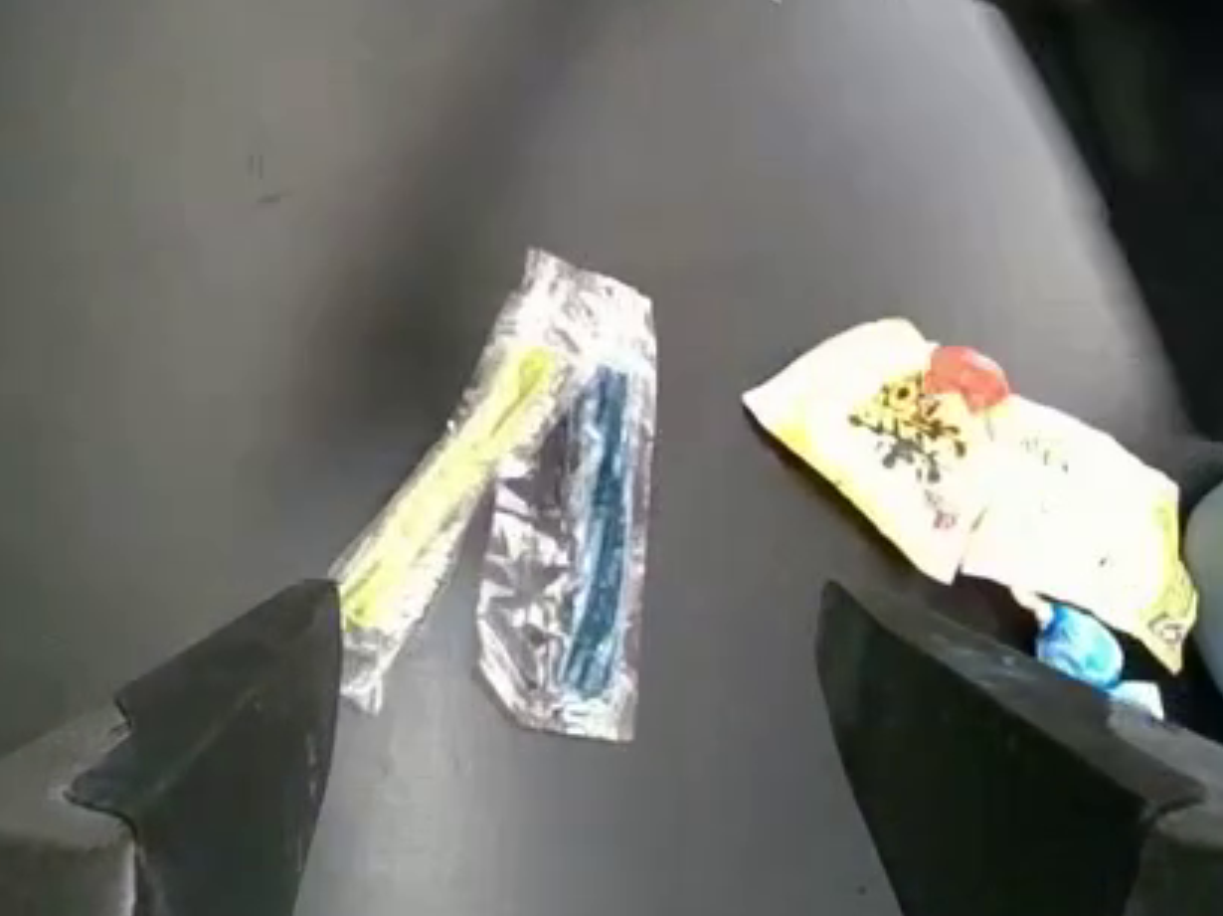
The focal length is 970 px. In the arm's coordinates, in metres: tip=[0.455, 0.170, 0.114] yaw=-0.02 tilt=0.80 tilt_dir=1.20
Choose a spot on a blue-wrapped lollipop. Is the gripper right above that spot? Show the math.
Blue-wrapped lollipop: at (1084, 642)
Going straight down, the gripper lands at: (364, 724)
Gap right in the image ≈ 0.204 m
Gap up in the image ≈ 0.030 m
Image right, in the arm's axes = (cos(yaw), sin(yaw)) = (cos(-0.02), sin(-0.02)) = (1.000, -0.020)
Image up, in the arm's axes = (-sin(yaw), cos(yaw)) = (0.020, 1.000)
Move = gap right × image right + gap up × image up = 0.204 × (1.000, -0.020) + 0.030 × (0.020, 1.000) = (0.205, 0.026) m
Target = tip + move = (0.455, 0.170) + (0.205, 0.026) = (0.660, 0.196) m
Distance to move = √(0.205² + 0.026²) = 0.207 m
Lined up (within 0.02 m)? 0.207 ≥ 0.02, so no
